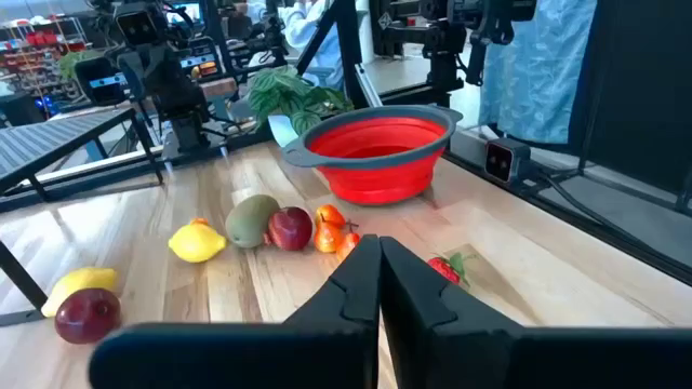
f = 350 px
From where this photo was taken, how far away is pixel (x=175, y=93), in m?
0.637 metres.

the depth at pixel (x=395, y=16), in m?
0.951 metres.

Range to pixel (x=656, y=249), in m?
0.313 metres.

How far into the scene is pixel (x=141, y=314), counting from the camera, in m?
0.340 metres.

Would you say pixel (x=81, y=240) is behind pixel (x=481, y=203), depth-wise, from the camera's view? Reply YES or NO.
YES.

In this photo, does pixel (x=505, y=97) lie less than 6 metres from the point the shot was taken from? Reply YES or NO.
YES.

